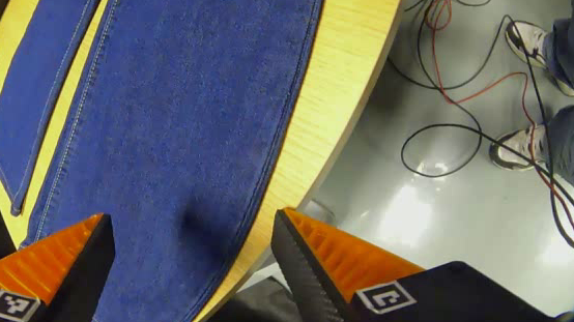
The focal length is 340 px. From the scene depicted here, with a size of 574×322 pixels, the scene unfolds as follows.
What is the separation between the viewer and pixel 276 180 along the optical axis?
169mm

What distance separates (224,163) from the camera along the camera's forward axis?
17.9cm

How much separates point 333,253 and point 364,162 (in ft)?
2.698

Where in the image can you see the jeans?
(187, 49)

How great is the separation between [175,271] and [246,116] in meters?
0.116

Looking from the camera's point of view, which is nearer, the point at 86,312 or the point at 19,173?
the point at 86,312

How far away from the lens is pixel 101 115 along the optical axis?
0.761 feet

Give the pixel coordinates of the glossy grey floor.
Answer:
(457,225)

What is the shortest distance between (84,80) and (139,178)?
0.131 metres

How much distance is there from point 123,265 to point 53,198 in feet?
0.406

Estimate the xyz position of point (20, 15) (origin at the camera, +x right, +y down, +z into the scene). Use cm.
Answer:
(-46.1, -27.7, 38.7)

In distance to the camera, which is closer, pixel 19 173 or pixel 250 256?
pixel 250 256

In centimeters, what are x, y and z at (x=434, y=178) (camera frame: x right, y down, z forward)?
(40.0, 7.3, 83.8)

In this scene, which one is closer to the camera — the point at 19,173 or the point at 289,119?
the point at 289,119

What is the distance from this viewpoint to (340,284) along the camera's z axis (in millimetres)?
104

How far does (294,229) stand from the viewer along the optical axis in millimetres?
140

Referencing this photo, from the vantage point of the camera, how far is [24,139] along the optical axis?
30.0cm

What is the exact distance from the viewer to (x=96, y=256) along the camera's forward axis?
0.387ft

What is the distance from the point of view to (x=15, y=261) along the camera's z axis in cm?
8.7
